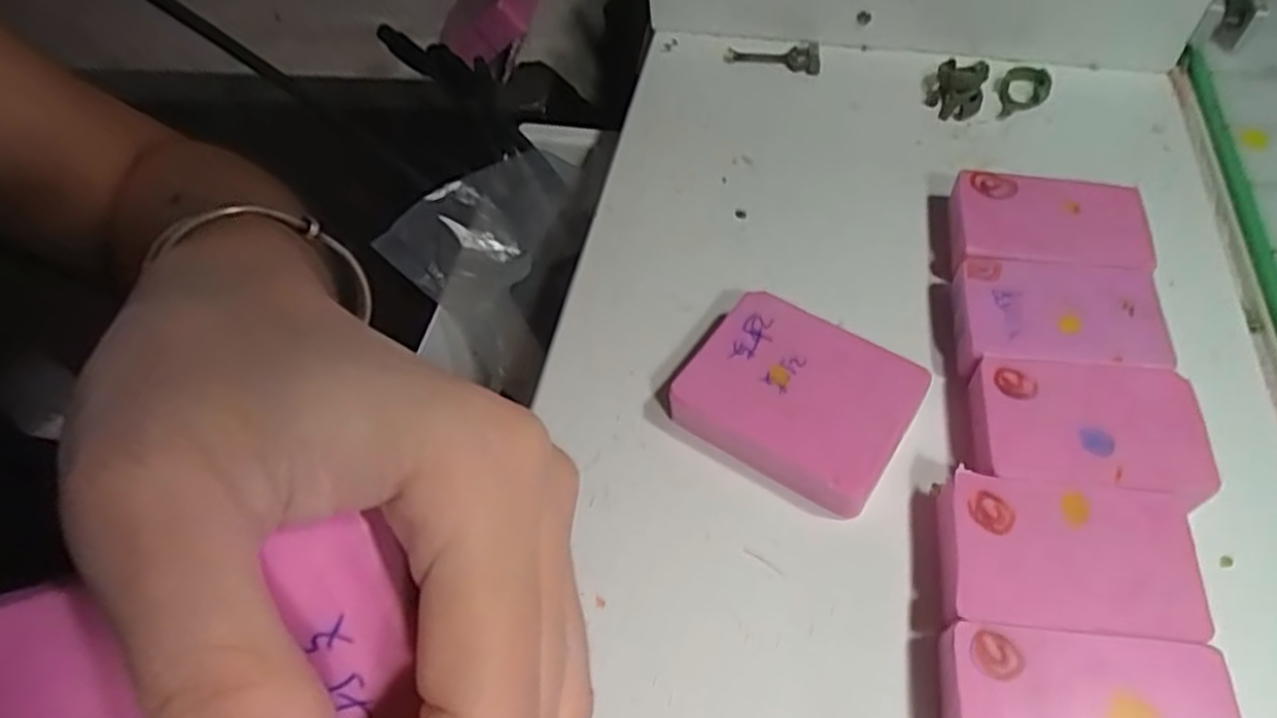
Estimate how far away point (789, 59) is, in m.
0.340
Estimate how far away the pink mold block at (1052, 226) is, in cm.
27.3
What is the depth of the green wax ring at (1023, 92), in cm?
32.9
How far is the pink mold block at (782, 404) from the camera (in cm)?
23.2
